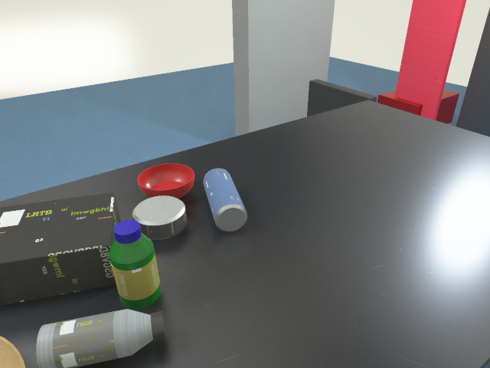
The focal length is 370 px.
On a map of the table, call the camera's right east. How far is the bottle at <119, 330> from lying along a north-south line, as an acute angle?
77°
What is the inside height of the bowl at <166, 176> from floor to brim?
1.2 in
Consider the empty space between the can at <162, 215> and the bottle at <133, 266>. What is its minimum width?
3.2 in
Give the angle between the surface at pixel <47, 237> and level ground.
0°
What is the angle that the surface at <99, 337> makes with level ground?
41°
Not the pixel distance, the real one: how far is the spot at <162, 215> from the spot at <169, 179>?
6.6 in
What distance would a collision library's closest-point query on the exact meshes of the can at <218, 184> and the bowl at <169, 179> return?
0.7 in
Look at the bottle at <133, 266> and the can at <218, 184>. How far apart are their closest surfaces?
5.0 in
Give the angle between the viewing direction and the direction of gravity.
60°
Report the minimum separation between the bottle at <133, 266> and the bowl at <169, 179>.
7.0 in
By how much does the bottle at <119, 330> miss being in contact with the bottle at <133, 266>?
1.2 in
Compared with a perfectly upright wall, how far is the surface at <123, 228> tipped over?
90°
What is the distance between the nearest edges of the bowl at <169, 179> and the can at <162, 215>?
0.4 in
